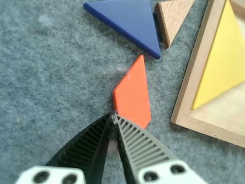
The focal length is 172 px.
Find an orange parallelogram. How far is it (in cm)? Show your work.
Position in the image: (132, 94)
Edge pixels: (112, 95), (147, 91)
Span in pixels = √((147 − 112)² + (95 − 91)²) = 35 px
True span ≈ 2.6 cm
Distance = focal length × true span ÷ span in pixels = 172 × 2.6 ÷ 35 = 12.8 cm
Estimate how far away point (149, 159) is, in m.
0.083
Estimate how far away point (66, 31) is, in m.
0.117
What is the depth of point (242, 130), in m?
0.152
